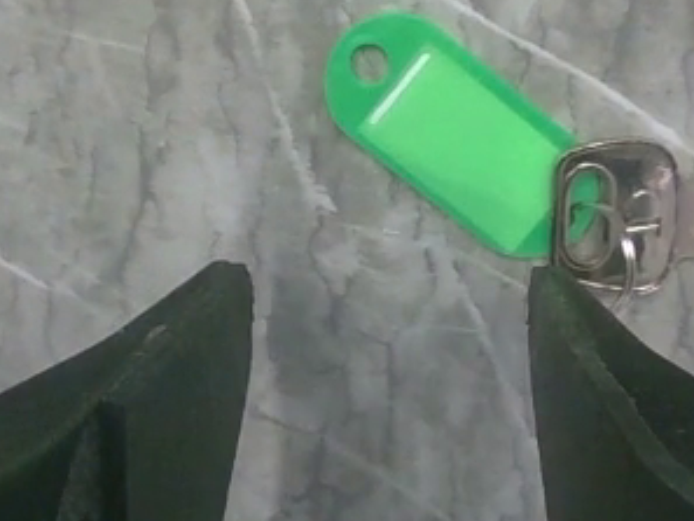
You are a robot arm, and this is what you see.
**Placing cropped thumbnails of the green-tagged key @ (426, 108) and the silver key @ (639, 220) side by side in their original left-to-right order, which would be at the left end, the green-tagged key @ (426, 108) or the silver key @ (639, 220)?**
the green-tagged key

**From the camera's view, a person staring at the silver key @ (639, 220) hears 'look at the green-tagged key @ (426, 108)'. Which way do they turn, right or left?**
left

